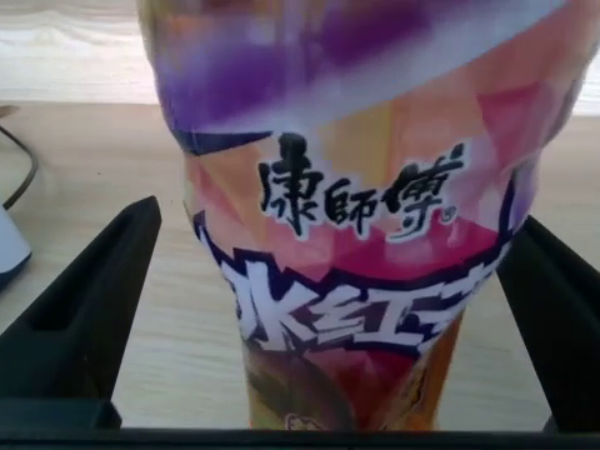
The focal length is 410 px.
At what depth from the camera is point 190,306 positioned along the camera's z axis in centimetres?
22.0

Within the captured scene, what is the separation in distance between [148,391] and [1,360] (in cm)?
12.8

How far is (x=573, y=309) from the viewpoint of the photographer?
8.2 centimetres

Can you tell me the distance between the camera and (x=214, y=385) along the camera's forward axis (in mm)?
183

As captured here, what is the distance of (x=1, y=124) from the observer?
0.442m

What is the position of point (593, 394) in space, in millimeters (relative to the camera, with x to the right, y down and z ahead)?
(55, 32, 76)

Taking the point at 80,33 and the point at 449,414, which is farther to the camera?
the point at 80,33

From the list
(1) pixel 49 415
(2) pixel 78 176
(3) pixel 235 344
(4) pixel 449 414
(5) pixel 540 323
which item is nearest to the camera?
(1) pixel 49 415

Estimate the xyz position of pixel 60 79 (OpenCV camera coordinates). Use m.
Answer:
(-0.287, -0.175, 0.476)

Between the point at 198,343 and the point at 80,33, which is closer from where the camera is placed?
the point at 198,343

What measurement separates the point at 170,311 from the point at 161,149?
0.663ft

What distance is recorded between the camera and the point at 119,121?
431mm

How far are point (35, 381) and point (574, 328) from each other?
0.099 meters

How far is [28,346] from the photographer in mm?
69

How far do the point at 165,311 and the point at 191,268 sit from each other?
0.111ft

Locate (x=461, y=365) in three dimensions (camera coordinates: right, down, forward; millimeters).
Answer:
(74, 65, 188)

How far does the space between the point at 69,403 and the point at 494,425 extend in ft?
0.543

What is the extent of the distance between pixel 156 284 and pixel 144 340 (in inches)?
1.53

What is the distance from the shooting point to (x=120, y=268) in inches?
3.55

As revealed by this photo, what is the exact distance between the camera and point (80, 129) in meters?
0.423

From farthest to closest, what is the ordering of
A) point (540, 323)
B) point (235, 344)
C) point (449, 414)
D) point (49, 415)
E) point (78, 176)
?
point (78, 176) → point (235, 344) → point (449, 414) → point (540, 323) → point (49, 415)

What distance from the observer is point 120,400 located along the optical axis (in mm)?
179

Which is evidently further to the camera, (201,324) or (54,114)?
(54,114)
